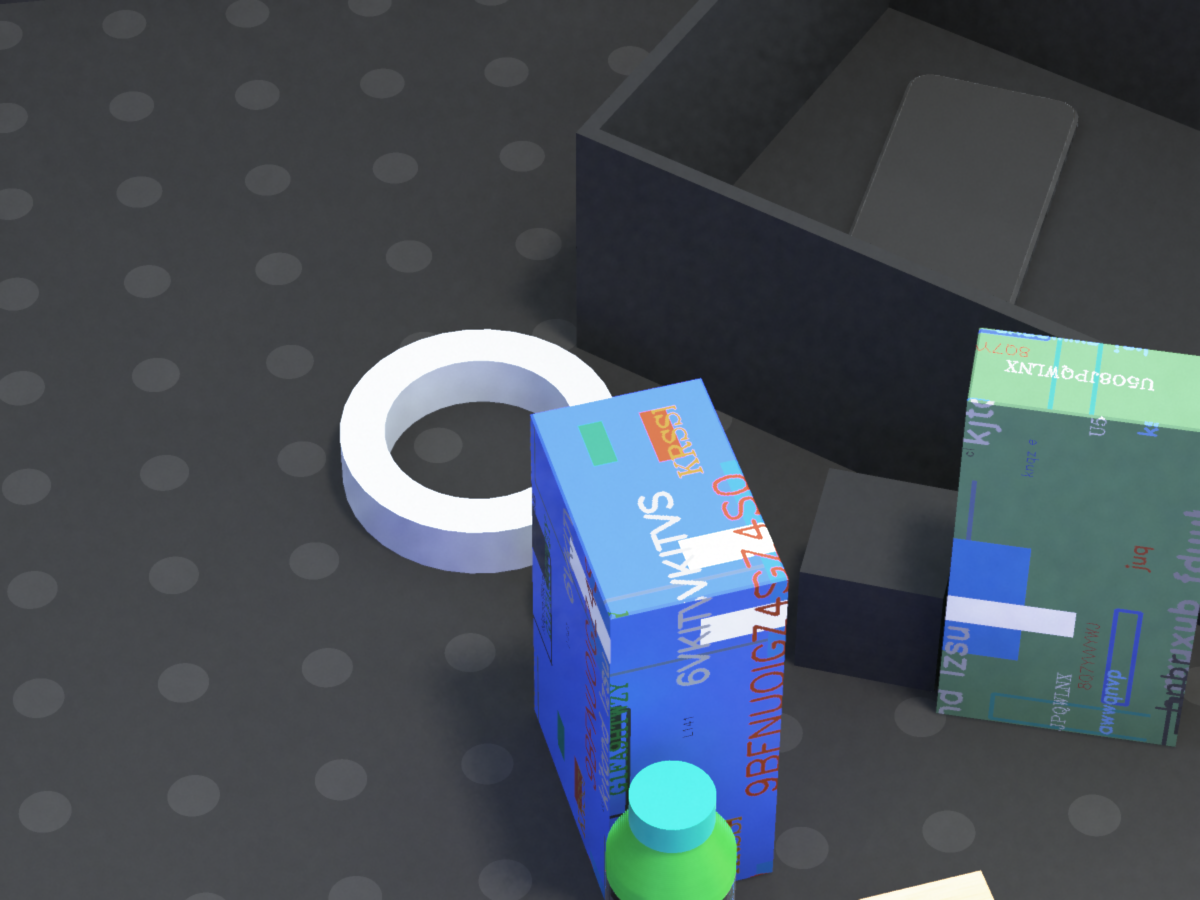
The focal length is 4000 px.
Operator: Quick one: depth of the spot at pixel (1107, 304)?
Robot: 1.67 meters
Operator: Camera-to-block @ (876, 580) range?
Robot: 1.50 meters
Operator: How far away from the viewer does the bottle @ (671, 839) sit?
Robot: 1.36 meters
